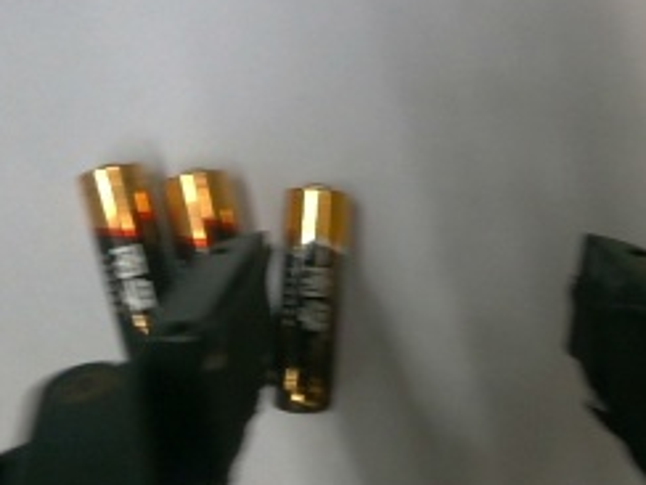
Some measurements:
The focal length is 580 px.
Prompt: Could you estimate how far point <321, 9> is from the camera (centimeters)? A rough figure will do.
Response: 14

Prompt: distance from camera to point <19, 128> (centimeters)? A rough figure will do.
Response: 14

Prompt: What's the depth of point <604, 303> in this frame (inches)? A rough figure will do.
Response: 3

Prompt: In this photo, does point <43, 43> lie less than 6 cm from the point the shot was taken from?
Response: no

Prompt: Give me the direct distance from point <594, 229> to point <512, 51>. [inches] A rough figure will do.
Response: 2

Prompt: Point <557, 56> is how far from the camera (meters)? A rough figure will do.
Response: 0.14

